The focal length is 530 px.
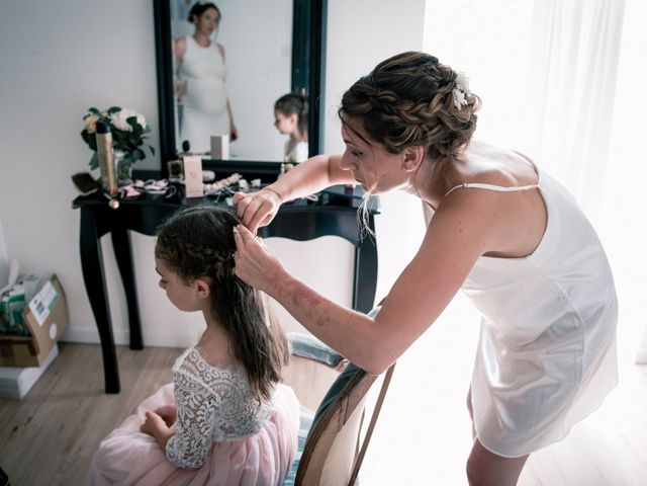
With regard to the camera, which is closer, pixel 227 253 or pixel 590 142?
pixel 227 253

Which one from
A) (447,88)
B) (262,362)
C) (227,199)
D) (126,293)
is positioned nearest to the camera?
(447,88)

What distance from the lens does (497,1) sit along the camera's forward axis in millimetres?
1923

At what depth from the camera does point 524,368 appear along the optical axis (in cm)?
118

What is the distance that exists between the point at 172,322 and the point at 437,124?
5.68 ft

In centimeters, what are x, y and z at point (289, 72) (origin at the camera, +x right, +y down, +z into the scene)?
(-12, -62, 192)

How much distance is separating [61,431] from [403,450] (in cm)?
121

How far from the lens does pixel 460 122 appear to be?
101cm

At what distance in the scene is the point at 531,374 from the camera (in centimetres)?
117

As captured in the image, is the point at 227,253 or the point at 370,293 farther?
the point at 370,293

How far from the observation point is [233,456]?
3.76 ft

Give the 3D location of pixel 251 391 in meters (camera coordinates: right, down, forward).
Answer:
(-0.16, 0.32, 1.15)

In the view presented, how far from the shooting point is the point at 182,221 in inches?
43.4

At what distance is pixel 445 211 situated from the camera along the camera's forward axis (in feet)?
3.11

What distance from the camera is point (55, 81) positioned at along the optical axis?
1.96 metres

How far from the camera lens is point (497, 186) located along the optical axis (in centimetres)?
99

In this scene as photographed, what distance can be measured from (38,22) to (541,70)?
71.5 inches

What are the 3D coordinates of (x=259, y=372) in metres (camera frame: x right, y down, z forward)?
(-0.14, 0.28, 1.14)

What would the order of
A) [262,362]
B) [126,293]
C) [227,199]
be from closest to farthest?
1. [262,362]
2. [227,199]
3. [126,293]

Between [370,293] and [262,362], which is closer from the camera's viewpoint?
[262,362]

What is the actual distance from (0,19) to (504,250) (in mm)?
1891

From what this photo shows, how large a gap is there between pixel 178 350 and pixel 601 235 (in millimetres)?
1874

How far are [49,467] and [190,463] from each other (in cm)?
92
